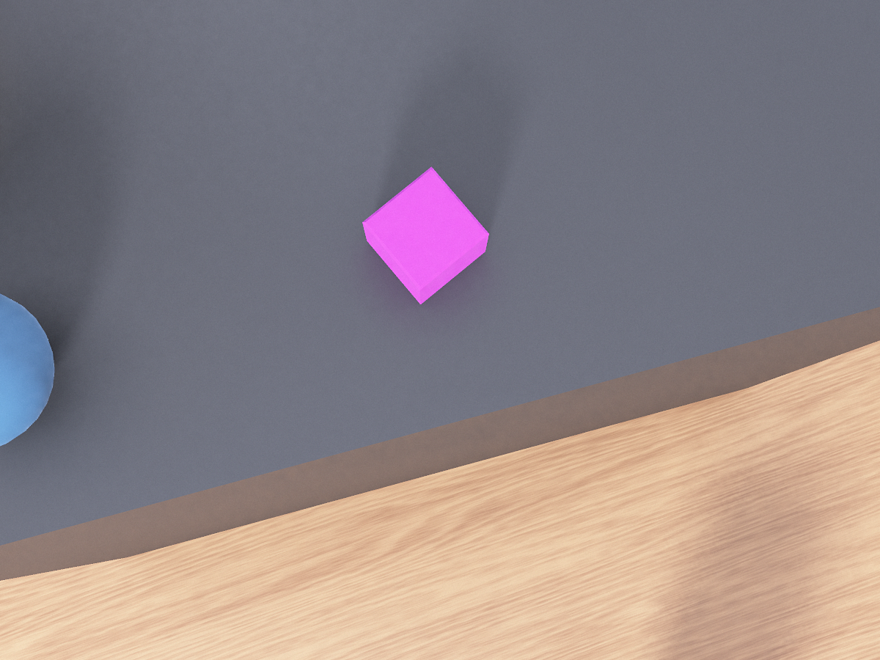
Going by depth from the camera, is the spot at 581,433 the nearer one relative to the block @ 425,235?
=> no
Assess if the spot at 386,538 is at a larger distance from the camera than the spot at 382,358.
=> yes
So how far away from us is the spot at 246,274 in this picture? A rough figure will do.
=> About 31 cm.
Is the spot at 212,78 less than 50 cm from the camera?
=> yes
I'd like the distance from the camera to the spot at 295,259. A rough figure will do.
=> Roughly 31 cm.
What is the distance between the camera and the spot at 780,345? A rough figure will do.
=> Approximately 37 cm.
